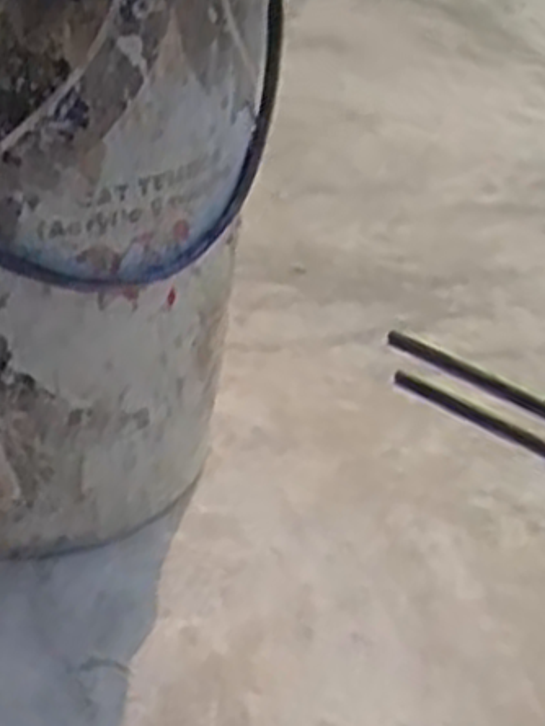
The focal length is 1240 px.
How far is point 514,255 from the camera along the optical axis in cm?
106.9

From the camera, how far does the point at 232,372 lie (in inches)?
34.55

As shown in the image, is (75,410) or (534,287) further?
(534,287)

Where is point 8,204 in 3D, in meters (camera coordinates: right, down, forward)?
(-0.122, -0.073, 0.568)

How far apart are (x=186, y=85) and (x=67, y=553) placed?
0.283 m

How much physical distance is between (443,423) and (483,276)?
23.9 cm

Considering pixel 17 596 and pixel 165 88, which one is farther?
pixel 17 596

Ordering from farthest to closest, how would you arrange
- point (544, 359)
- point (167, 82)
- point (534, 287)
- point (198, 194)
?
point (534, 287), point (544, 359), point (198, 194), point (167, 82)

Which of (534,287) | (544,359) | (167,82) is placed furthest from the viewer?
(534,287)

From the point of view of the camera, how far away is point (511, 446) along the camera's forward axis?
834 mm

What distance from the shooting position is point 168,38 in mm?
562

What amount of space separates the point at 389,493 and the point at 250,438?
10.2 centimetres

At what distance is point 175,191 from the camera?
61.5cm

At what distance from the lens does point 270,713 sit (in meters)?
0.630

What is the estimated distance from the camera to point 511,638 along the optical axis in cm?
68.2

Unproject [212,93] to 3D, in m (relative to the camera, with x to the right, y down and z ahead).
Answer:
(-0.029, -0.130, 0.601)

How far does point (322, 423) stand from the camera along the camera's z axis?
84.4cm

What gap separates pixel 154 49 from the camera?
55.9cm

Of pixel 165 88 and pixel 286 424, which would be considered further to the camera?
pixel 286 424

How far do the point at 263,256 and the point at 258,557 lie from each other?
0.363 metres

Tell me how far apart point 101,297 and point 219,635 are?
7.93 inches

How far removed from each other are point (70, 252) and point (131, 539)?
0.673ft

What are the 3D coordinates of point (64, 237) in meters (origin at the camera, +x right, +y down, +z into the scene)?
(-0.099, -0.060, 0.586)
